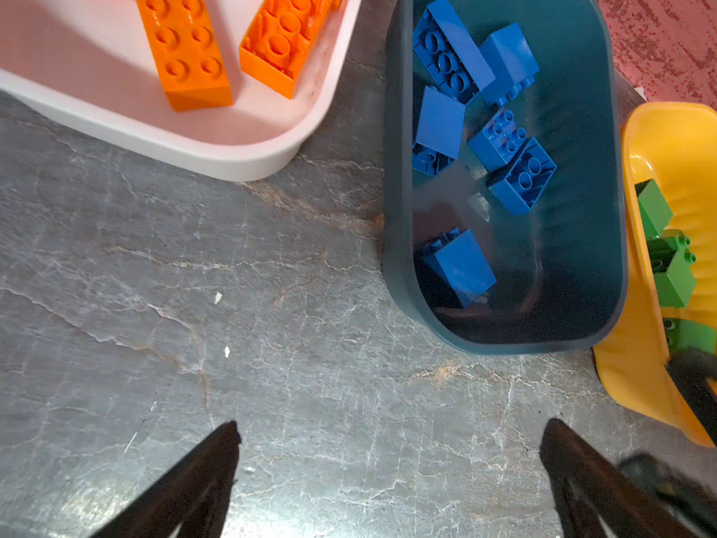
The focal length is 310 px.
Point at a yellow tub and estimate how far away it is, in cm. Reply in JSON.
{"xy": [678, 141], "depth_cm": 29.3}
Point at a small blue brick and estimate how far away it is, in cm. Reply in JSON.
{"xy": [446, 50], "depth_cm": 22.1}
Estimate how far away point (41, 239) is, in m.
0.152
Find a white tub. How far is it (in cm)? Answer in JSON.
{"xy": [57, 46], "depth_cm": 15.9}
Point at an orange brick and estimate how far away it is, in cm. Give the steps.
Position in the image: (176, 18)
Edge pixels: (153, 56), (215, 38)
Size in the image = √((215 − 153)² + (56 − 38)²) = 65 px
True size ≈ 3.2 cm
Depth = focal length × true size ÷ size in the image = 310 × 3.2 ÷ 65 = 15.3 cm
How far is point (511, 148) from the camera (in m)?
0.237
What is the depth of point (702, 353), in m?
0.151
